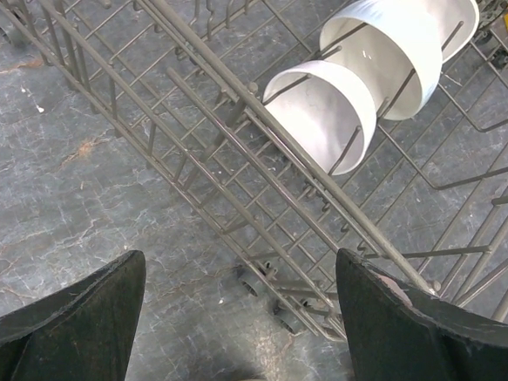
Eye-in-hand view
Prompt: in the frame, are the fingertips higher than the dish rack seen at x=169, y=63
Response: No.

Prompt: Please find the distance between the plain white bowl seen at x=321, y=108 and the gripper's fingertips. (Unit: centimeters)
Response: I estimate 26.1 cm.

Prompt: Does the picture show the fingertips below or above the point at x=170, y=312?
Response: In the picture, the fingertips are above the point at x=170, y=312.

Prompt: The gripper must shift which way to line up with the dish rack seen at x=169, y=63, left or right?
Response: Left for the dish rack.

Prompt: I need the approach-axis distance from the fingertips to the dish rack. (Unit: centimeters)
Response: 30.0 cm or so.

